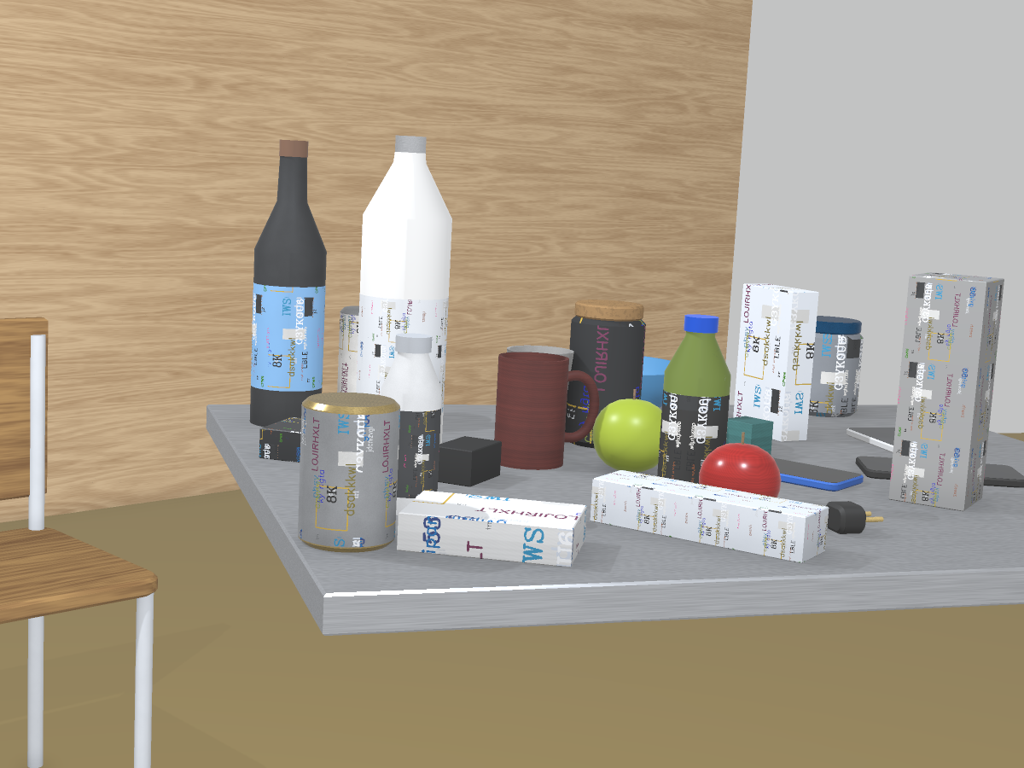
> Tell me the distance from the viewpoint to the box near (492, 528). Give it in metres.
roughly 1.12 meters
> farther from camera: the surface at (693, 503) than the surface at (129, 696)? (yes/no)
no
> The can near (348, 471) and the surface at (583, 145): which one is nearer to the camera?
the can near (348, 471)
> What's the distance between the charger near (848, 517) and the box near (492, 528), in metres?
roughly 0.32 meters
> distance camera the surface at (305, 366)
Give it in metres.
roughly 1.60 meters
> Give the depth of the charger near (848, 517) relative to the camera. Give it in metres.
roughly 1.26 meters
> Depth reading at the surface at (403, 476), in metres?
roughly 1.24 meters
